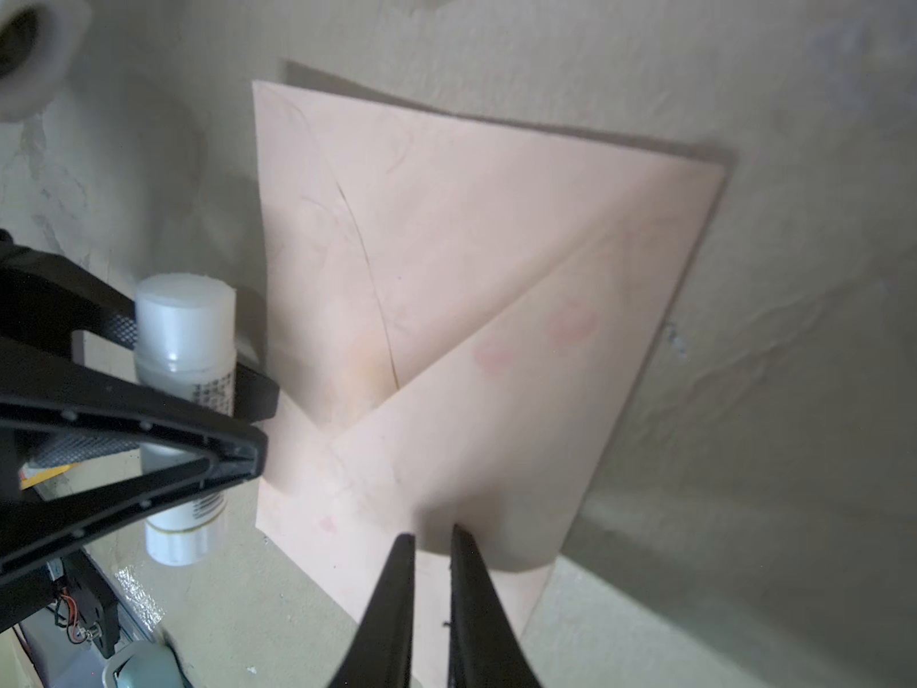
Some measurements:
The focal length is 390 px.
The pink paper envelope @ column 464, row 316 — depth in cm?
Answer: 9.3 cm.
